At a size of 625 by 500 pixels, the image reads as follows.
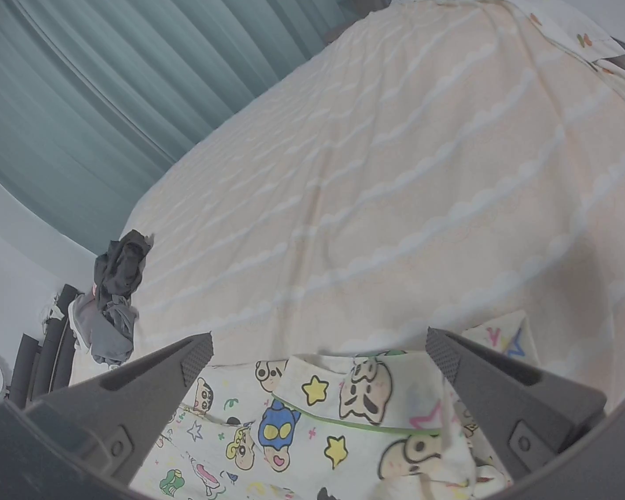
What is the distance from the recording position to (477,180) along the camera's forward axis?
18.6 cm

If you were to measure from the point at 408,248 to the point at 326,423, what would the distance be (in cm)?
16.3

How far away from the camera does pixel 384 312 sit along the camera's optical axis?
0.198 metres

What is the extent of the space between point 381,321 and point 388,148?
21.1 centimetres

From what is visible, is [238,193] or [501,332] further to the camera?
[238,193]

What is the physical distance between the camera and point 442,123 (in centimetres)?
22.2

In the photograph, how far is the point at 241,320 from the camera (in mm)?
285

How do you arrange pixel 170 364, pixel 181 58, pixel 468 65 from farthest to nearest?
pixel 181 58
pixel 468 65
pixel 170 364

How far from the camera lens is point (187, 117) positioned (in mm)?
1255

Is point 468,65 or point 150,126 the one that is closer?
point 468,65

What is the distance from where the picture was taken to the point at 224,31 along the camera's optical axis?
0.897 metres

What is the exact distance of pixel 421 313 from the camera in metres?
0.179

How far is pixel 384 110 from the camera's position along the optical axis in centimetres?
29.7

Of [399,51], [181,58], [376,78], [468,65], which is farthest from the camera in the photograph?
[181,58]

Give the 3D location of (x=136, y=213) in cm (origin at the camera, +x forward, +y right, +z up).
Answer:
(116.6, -107.1, 19.4)

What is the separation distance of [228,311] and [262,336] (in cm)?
8.0

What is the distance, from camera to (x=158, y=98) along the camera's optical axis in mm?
1098

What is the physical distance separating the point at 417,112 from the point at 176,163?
1370mm

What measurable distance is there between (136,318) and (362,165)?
23.61 inches

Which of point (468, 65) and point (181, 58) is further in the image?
point (181, 58)

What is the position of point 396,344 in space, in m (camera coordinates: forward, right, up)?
(0.179, 0.069, -0.080)

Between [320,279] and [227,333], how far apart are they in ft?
0.489

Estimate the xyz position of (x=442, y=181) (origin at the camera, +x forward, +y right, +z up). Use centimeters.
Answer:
(21.0, 13.5, 6.8)
